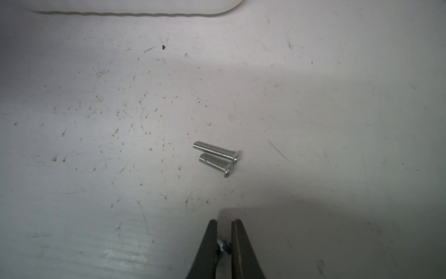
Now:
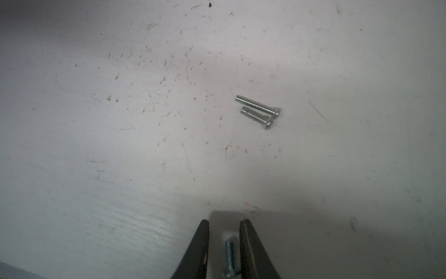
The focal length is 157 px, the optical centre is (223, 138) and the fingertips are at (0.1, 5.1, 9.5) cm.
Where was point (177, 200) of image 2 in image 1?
[134, 269]
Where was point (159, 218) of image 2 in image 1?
out of view
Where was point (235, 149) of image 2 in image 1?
[196, 201]
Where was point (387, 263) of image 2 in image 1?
out of view
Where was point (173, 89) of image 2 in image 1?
[127, 141]
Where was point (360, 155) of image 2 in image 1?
[321, 192]
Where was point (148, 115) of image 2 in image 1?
[99, 173]
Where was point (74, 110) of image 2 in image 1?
[12, 177]
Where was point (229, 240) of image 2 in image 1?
out of view
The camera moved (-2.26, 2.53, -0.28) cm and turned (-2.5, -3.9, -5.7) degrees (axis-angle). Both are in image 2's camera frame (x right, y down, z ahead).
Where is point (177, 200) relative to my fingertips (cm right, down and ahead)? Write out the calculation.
Same point in image 1: (134, 269)
Lens distortion: small
Without the rotation = (134, 269) rotated by (2.5, 3.9, 5.7) degrees = (139, 245)
Parallax in y = 245 - 200 = 45 px
Pixels from centre = 245 - 138 = 107 px
Depth = (focal length * move down - pixels from centre * move ahead) / parallax = (157 * 2.53 - 107 * (-0.28)) / 45 = (397.21 - (-29.96)) / 45 = 427.17 / 45 = 9.5 cm
Right of the camera ~ -2.8 cm
Down from the camera ~ 3.5 cm
From the fingertips = (right, down, depth) - fingertips = (-2.8, 3.5, 9.5) - (0.1, 5.1, 9.5) = (-2.9, -1.6, 0.0) cm
Between the fingers? maybe
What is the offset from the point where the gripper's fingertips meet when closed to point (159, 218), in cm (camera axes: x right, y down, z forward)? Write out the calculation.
Same point in image 1: out of view, so can't triangulate
Depth by eye ~ 10.0 cm
Right of the camera ~ -4.1 cm
Down from the camera ~ 4.8 cm
From the fingertips = (right, down, depth) - fingertips = (-4.1, 4.8, 10.0) - (0.1, 5.1, 9.5) = (-4.2, -0.3, 0.5) cm
Between the fingers? maybe
